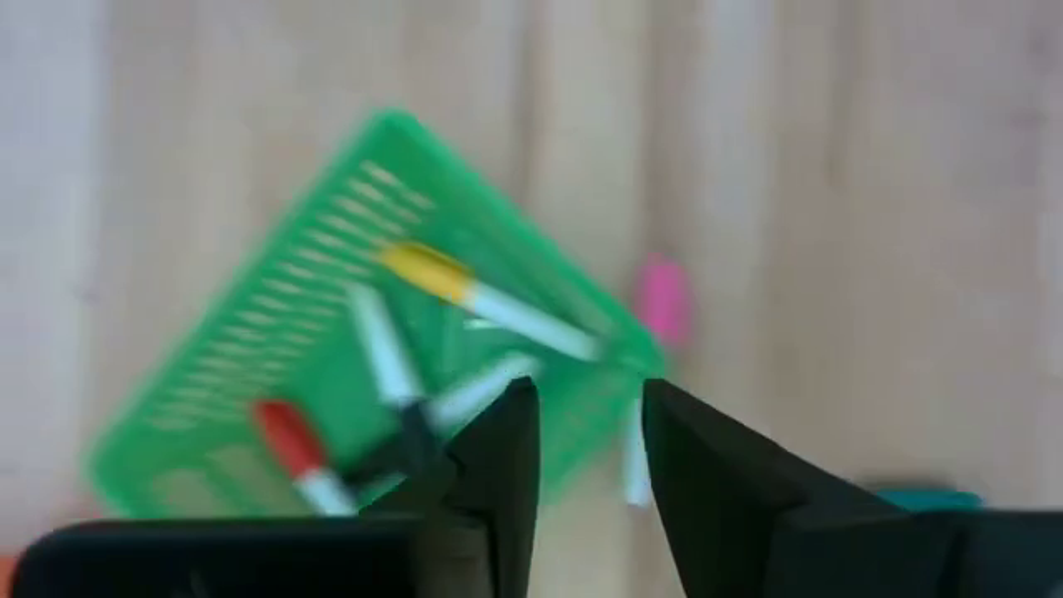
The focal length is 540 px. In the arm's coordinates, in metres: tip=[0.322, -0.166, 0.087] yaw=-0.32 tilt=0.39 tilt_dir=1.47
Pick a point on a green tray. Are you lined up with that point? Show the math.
Green tray: at (326, 369)
Spot straight below the gripper: (585, 366)
Error right in the image ≈ -0.101 m
Error up in the image ≈ -0.003 m
Image right, in the arm's axes = (cos(yaw), sin(yaw)) = (cos(-0.32), sin(-0.32)) = (0.949, -0.315)
Image up, in the arm's axes = (-sin(yaw), cos(yaw)) = (0.315, 0.949)
Move = error right · image right + error up · image up = -0.101 · (0.949, -0.315) + (-0.003) · (0.315, 0.949) = (-0.097, 0.029) m
Target = tip + move = (0.322, -0.166) + (-0.097, 0.029) = (0.225, -0.137) m
Distance to move = √((-0.097)² + 0.029²) = 0.101 m
Lined up (within 0.02 m)? 0.101 ≥ 0.02, so no
